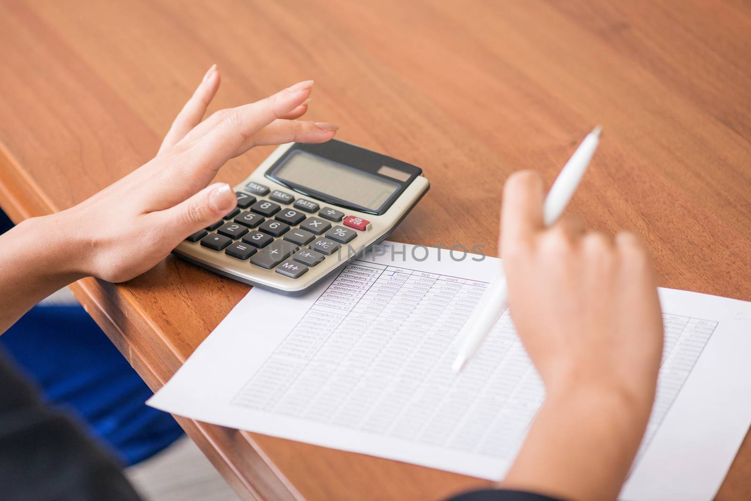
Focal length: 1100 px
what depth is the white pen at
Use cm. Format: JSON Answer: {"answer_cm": 52.4}
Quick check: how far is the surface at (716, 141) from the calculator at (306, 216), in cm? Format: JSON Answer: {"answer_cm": 27.6}
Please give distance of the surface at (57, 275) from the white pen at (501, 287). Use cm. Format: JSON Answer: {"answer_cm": 26.6}
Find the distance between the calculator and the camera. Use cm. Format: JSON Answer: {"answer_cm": 64.0}
